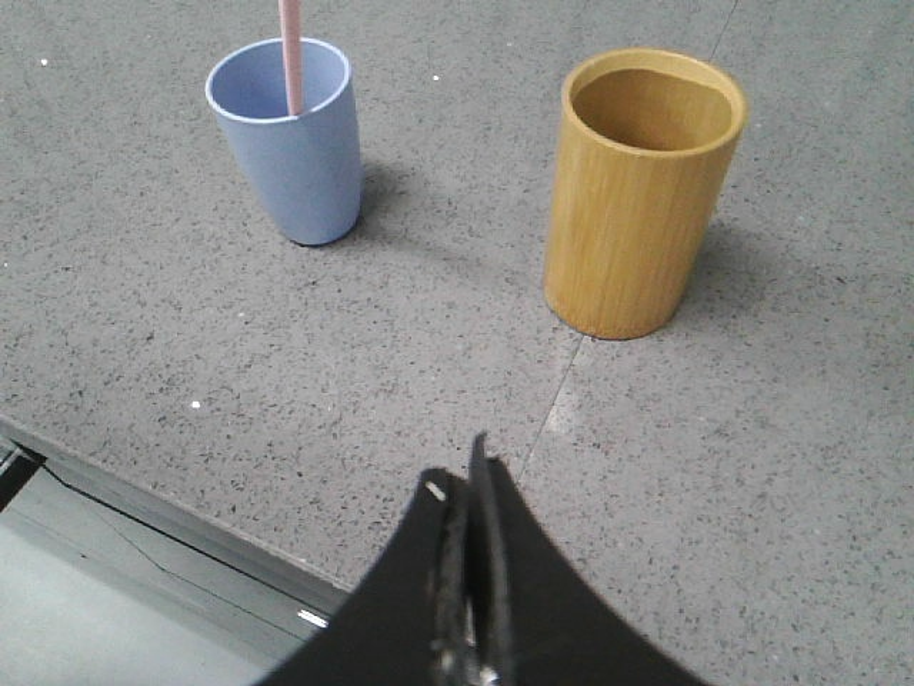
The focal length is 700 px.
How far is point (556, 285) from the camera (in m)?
0.393
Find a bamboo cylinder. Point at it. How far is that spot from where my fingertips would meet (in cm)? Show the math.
Where the fingertips would meet: pixel (470, 519), depth ≈ 11.7 cm
Bamboo cylinder: pixel (651, 117), depth ≈ 36.2 cm
Forward = object depth − fingertip depth = 36.2 − 11.7 = 24.5 cm
Right of the fingertips ≈ 9.9 cm
Down from the fingertips ≈ -13.9 cm
Straight-line distance = √(forward² + right² + down²) = √(24.5² + 9.9² + (-13.9)²) = 29.9 cm
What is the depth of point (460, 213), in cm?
46.6
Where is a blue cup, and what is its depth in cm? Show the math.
Pixel: (300, 160)
Opposite edges: (240, 168), (354, 111)
Apparent span = √((354 − 240)² + (168 − 111)²) = 127 px
Physical span ≈ 7.2 cm
Distance from the camera = focal length × physical span / apparent span = 700 × 7.2 / 127 = 39.7 cm
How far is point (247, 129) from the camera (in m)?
0.366
